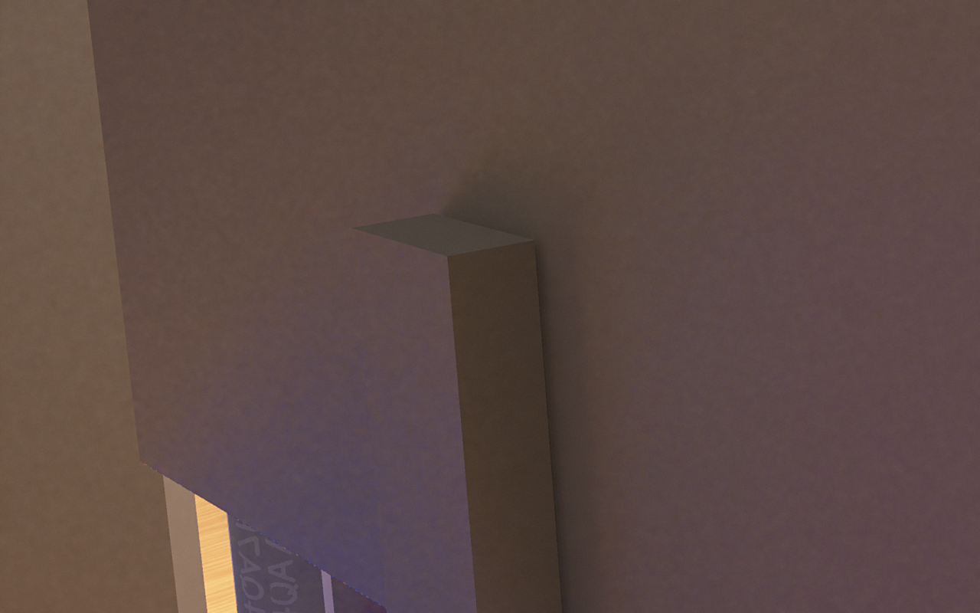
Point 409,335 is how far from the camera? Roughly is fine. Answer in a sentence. I'd estimate 61 centimetres.
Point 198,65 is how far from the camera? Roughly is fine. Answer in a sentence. I'd estimate 78 centimetres.
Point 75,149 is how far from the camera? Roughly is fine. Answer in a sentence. I'd estimate 211 centimetres.
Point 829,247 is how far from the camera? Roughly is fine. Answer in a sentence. I'd estimate 49 centimetres.
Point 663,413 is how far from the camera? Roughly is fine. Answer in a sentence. I'd estimate 56 centimetres.
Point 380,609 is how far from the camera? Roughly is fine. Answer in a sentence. I'd estimate 100 centimetres.
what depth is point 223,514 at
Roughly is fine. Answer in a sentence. I'd say 340 centimetres.
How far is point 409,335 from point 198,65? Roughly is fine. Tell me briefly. 20 centimetres or so.
